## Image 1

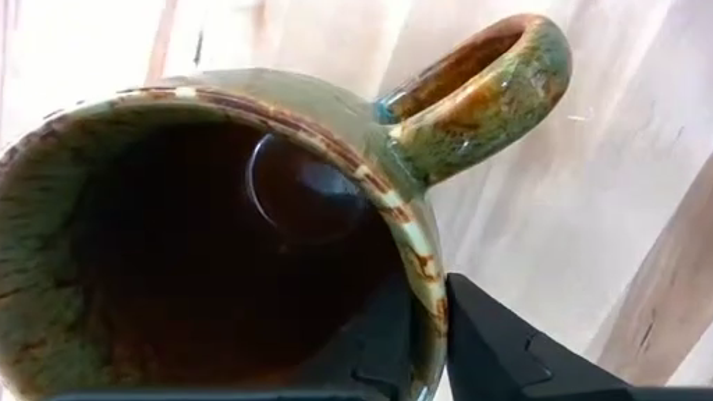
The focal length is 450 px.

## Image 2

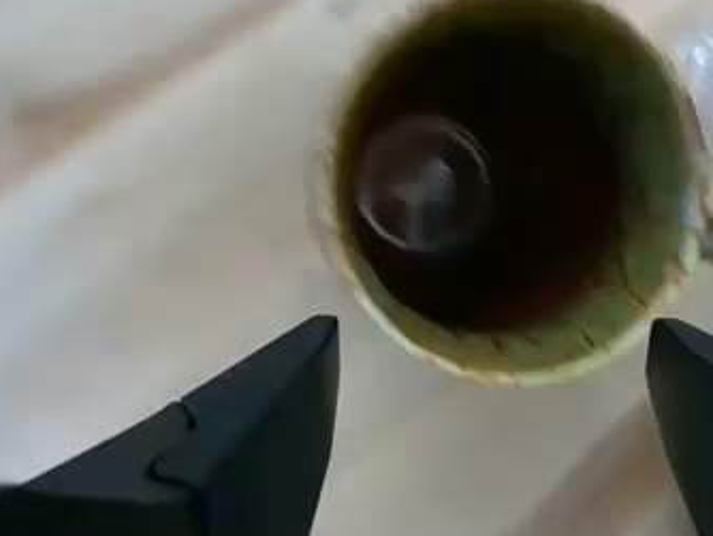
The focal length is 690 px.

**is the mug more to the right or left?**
right

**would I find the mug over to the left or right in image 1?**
left

